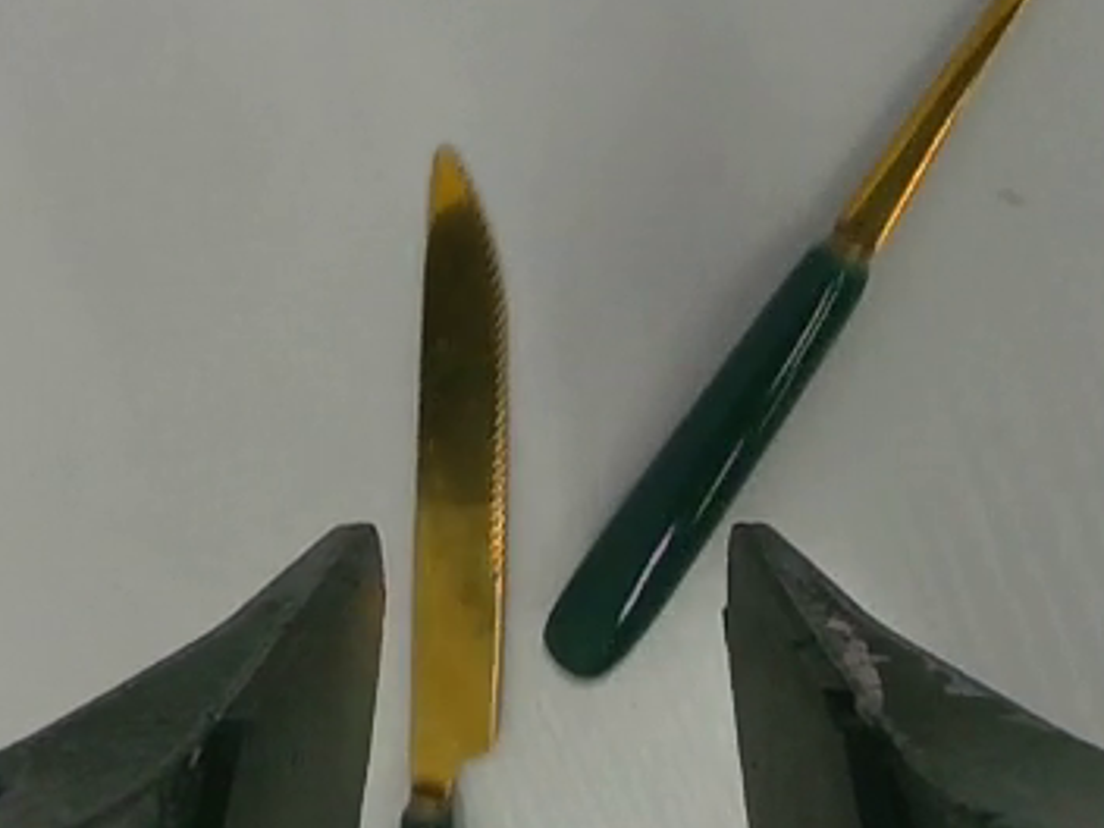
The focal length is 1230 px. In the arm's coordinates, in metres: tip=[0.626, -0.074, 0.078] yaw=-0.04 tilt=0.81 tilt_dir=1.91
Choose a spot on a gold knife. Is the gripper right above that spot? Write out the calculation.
Gold knife: at (462, 374)
Going straight down, the gripper lands at: (656, 470)
Error right in the picture ≈ -0.036 m
Error up in the picture ≈ 0.013 m
Picture right, in the arm's axes = (cos(yaw), sin(yaw)) = (cos(-0.04), sin(-0.04)) = (0.999, -0.040)
Picture up, in the arm's axes = (-sin(yaw), cos(yaw)) = (0.040, 0.999)
Move = error right × picture right + error up × picture up = -0.036 × (0.999, -0.040) + 0.013 × (0.040, 0.999) = (-0.035, 0.014) m
Target = tip + move = (0.626, -0.074) + (-0.035, 0.014) = (0.591, -0.060) m
Distance to move = √((-0.035)² + 0.014²) = 0.038 m
Lined up (within 0.02 m)? 0.038 ≥ 0.02, so no
